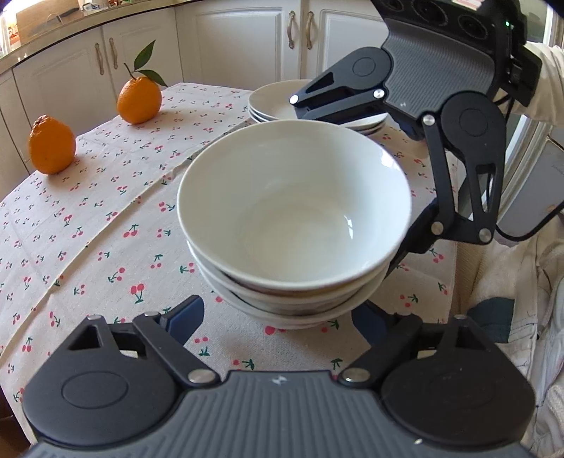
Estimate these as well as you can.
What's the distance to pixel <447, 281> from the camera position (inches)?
~7.1in
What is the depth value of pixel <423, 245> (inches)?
~5.1in
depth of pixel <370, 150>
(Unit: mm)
~130mm
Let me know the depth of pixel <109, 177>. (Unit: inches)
~10.6in
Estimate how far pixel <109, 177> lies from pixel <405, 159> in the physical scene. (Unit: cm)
~37.0cm
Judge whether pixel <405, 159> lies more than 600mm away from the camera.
No
